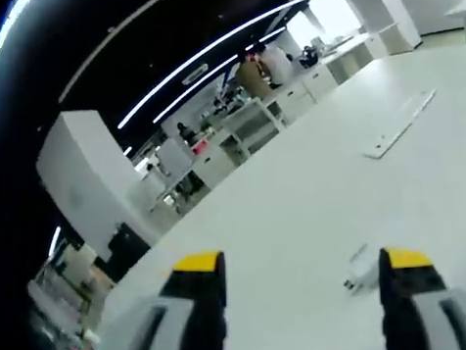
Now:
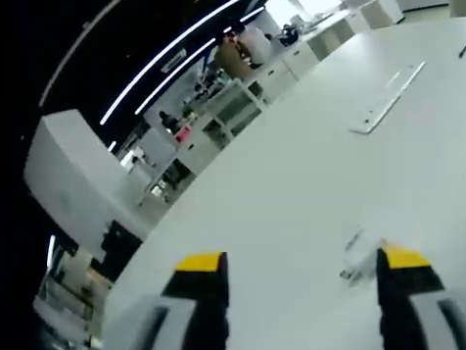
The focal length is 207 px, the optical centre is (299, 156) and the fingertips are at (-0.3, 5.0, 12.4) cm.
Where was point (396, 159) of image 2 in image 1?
[404, 182]
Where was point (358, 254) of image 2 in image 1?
[362, 266]
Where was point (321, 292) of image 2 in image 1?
[324, 300]
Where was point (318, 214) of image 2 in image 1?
[327, 229]
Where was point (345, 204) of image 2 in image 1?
[353, 221]
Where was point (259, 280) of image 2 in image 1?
[264, 287]
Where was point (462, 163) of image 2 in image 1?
out of view
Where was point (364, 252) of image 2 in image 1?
[368, 265]
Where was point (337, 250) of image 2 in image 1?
[341, 261]
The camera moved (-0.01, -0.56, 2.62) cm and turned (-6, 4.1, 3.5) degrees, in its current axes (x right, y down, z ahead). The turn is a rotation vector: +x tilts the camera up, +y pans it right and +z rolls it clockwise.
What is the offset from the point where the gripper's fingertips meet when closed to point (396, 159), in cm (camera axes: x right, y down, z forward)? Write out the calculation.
Same point in image 1: (404, 182)
Lens distortion: too large to triangulate
Depth: about 30.2 cm
Right of the camera: about 15.5 cm
Down from the camera: about 0.4 cm
From the fingertips = (right, down, depth) - fingertips = (15.5, 0.4, 30.2) - (-0.3, 5.0, 12.4) = (15.8, -4.6, 17.8) cm
Between the fingers? no
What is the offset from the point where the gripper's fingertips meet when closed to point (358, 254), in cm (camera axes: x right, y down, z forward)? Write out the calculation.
Same point in image 1: (362, 266)
Lens distortion: too large to triangulate
Depth: about 19.9 cm
Right of the camera: about 6.4 cm
Down from the camera: about 10.5 cm
From the fingertips = (right, down, depth) - fingertips = (6.4, 10.5, 19.9) - (-0.3, 5.0, 12.4) = (6.7, 5.5, 7.5) cm
Between the fingers? no
